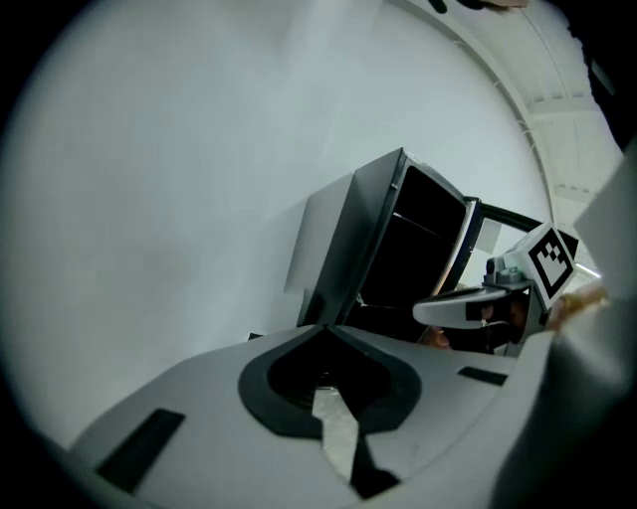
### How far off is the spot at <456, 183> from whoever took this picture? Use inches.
About 29.1 in from the camera.

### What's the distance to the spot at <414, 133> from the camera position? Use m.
I'd estimate 0.615 m.

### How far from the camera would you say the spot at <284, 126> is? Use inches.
Estimated at 18.0 in.

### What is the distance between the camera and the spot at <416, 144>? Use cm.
Roughly 63.7 cm from the viewpoint.

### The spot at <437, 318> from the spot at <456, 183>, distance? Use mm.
Somewhere around 1102 mm.

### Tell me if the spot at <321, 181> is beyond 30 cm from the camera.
Yes.

